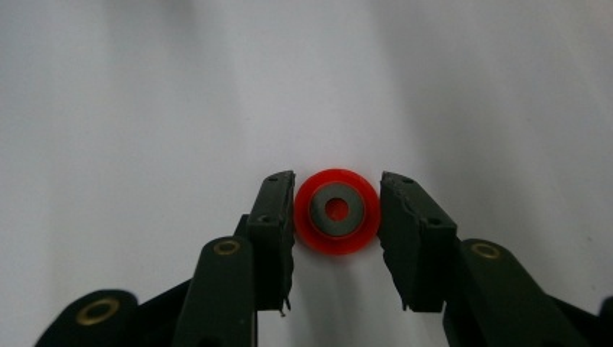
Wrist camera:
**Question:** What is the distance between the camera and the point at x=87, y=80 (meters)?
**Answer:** 0.128m or so.

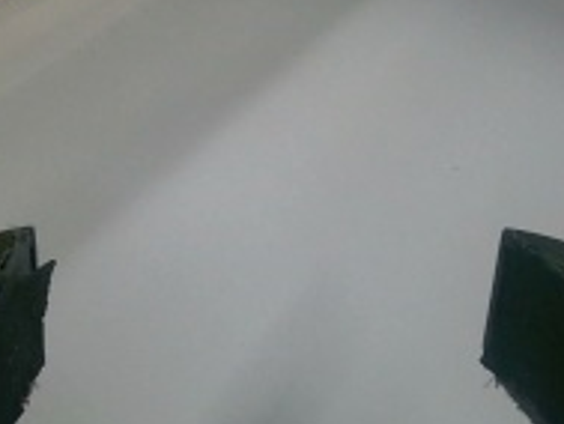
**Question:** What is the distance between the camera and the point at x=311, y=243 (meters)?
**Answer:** 0.219m or so.

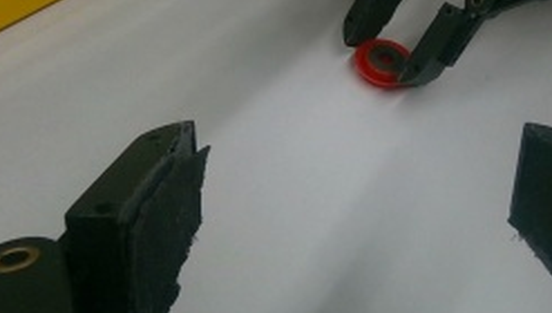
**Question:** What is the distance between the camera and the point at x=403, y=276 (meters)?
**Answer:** 0.174m or so.

